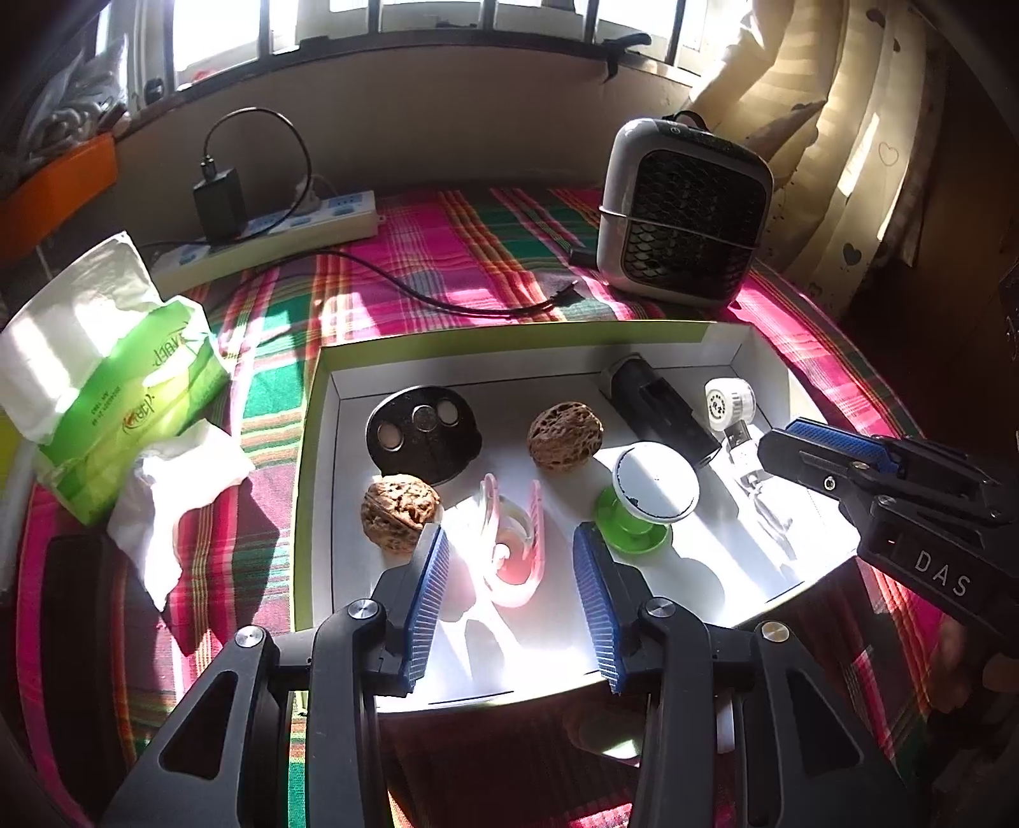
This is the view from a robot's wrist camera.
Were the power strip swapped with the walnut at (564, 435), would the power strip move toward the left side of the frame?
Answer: No
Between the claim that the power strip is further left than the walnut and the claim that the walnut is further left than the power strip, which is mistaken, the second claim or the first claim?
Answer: The second claim
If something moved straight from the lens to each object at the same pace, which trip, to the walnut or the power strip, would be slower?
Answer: The power strip
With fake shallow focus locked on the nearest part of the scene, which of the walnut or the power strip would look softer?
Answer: The power strip
